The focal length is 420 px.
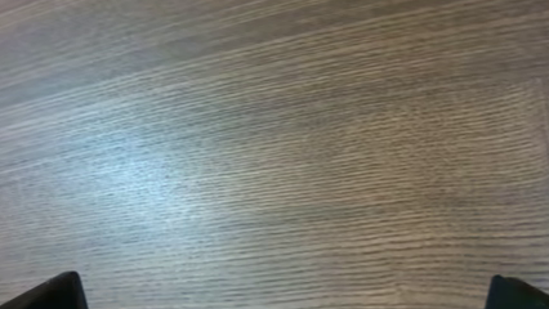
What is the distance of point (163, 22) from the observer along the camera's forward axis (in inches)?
9.82

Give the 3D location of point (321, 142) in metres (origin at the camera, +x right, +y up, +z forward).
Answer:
(0.025, 0.007, 0.218)

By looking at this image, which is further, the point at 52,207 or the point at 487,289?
the point at 52,207

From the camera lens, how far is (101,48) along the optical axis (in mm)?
263

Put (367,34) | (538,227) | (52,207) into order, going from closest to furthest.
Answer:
(538,227) < (367,34) < (52,207)

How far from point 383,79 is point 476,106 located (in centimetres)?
4.6

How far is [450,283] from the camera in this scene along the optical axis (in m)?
0.20

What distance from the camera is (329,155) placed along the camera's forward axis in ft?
0.71

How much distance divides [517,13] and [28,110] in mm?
292

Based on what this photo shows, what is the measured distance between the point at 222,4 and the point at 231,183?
0.335ft

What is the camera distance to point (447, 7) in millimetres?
200

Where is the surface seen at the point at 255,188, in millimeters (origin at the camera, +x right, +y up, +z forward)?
(-10, -18, 228)

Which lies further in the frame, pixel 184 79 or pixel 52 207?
pixel 52 207

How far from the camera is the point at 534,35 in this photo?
0.19 meters

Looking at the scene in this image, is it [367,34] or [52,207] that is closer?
[367,34]

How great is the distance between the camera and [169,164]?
24.5cm

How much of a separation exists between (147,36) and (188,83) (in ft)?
0.13

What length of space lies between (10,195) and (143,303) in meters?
0.12

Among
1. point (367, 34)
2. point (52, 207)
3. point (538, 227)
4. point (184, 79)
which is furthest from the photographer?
point (52, 207)

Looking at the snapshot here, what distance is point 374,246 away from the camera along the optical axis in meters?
0.21

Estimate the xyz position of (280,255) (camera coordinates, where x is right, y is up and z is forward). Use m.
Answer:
(0.003, -0.053, 0.223)

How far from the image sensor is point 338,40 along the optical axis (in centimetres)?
21.7

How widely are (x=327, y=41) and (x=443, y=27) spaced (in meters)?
0.06
